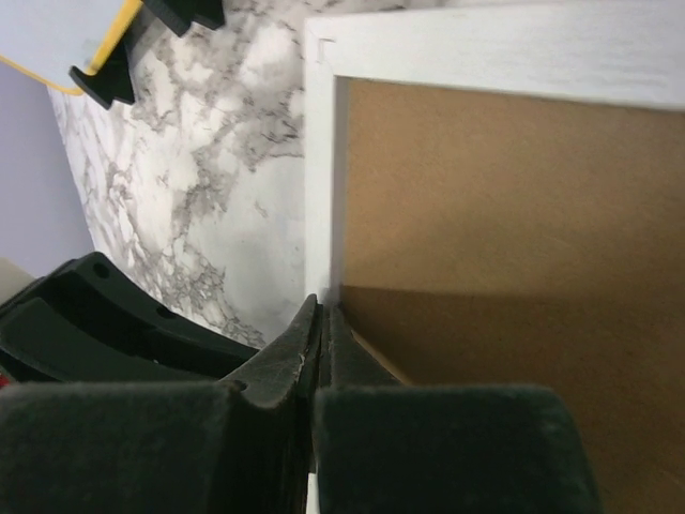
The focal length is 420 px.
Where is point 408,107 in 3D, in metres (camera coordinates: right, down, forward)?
(0.016, -0.039, 0.107)

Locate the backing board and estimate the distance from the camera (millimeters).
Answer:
(503, 182), 94 millimeters

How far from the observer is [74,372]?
13.9 centimetres

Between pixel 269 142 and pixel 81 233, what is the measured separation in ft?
2.117

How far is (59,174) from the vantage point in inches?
26.08

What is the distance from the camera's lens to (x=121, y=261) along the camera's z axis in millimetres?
513

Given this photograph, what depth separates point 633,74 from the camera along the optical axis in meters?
0.068

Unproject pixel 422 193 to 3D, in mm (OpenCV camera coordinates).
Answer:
(20, -18, 113)

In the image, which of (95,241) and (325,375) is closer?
(325,375)

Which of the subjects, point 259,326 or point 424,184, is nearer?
point 424,184

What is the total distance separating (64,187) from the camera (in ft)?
2.189

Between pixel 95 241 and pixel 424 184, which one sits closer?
pixel 424 184

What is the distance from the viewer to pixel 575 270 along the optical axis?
89 mm

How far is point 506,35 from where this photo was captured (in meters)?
0.080

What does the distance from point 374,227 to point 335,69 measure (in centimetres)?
4.7

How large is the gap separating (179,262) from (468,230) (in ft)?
0.903

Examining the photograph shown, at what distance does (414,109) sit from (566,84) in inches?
1.50

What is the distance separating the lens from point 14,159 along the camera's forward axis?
2.064 feet
